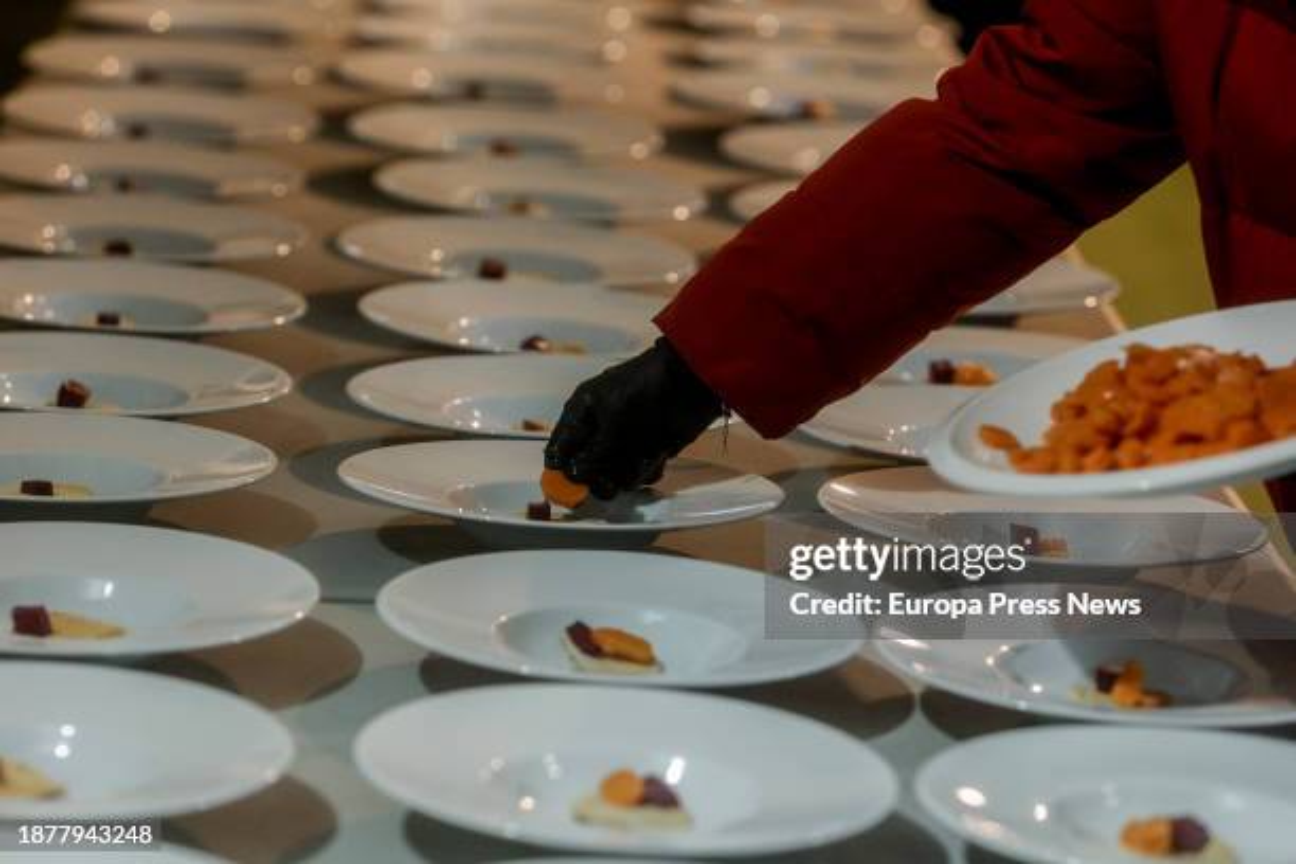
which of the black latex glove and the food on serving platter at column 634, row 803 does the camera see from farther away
The black latex glove
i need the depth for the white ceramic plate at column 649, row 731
Approx. 1.95 metres
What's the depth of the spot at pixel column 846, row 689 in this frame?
Approx. 2.14 metres
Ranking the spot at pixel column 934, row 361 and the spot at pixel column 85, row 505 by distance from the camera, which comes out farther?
The spot at pixel column 934, row 361
